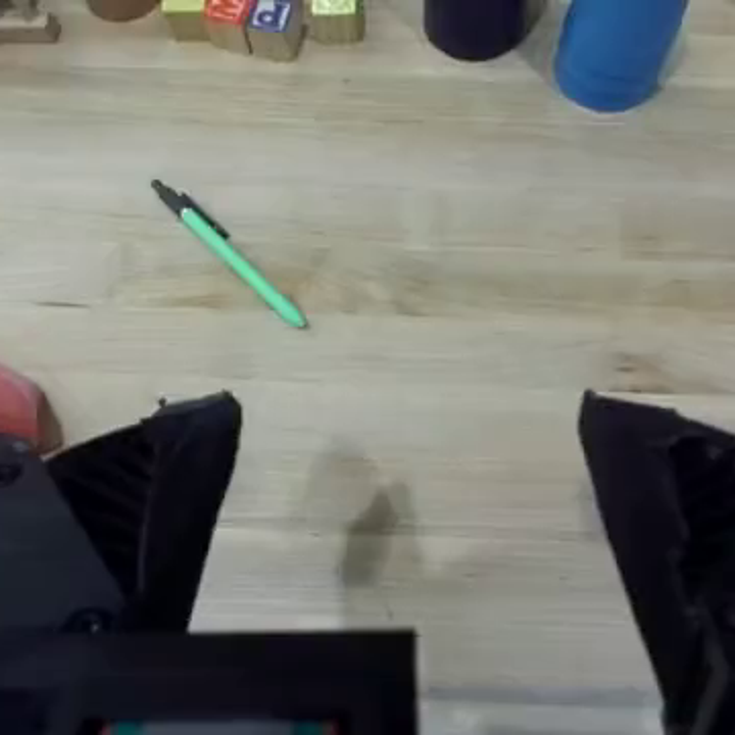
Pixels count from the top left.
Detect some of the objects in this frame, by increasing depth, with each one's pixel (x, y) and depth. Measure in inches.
blue cup: [611, 56], 18.7 in
green pen: [215, 237], 19.1 in

